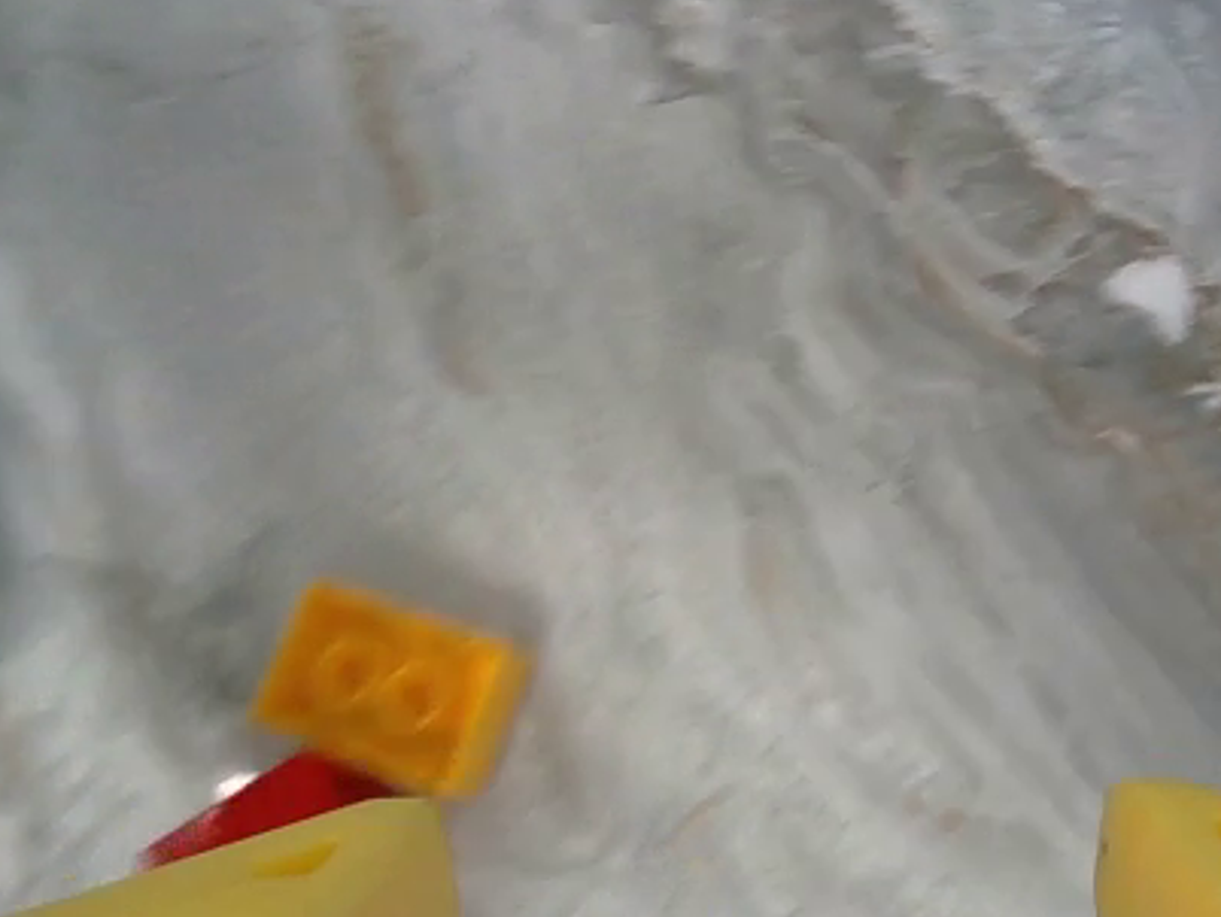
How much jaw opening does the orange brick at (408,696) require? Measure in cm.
3.2cm.
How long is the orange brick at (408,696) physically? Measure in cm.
5.0cm.
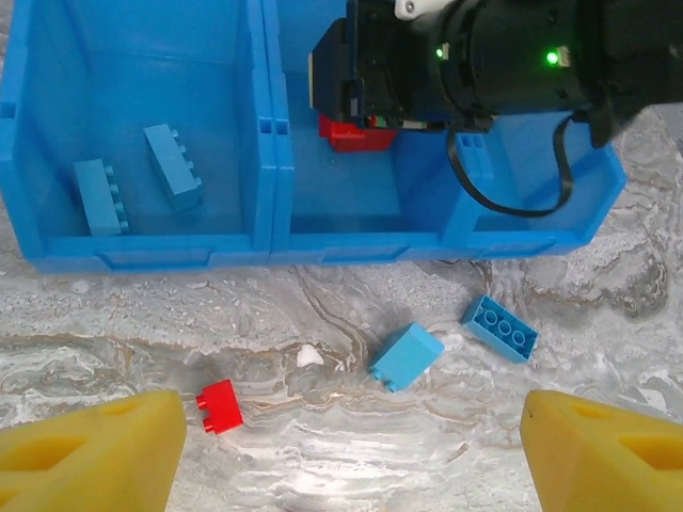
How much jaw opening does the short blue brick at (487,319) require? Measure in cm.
3.8cm.
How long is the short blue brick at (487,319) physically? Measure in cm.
6.7cm.
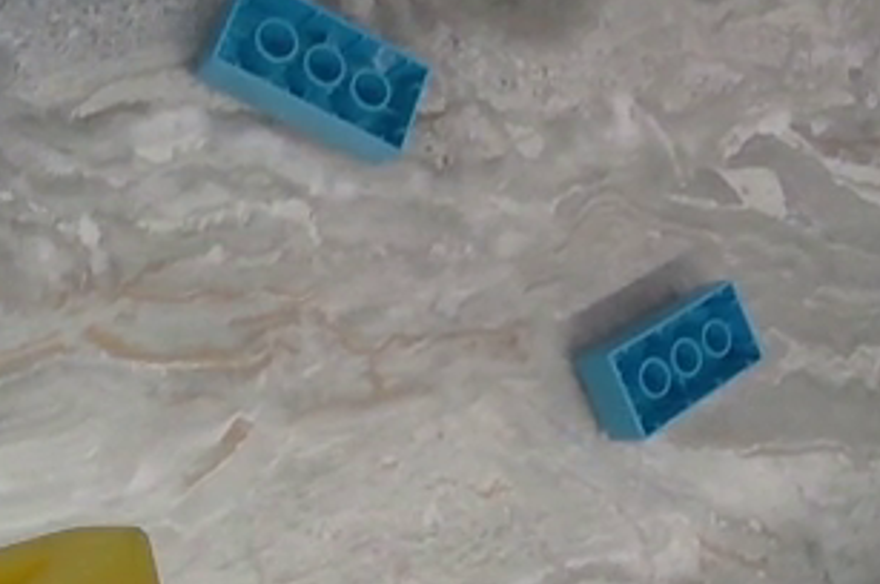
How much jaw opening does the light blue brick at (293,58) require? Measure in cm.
3.5cm.
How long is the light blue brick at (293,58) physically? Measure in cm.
6.4cm.
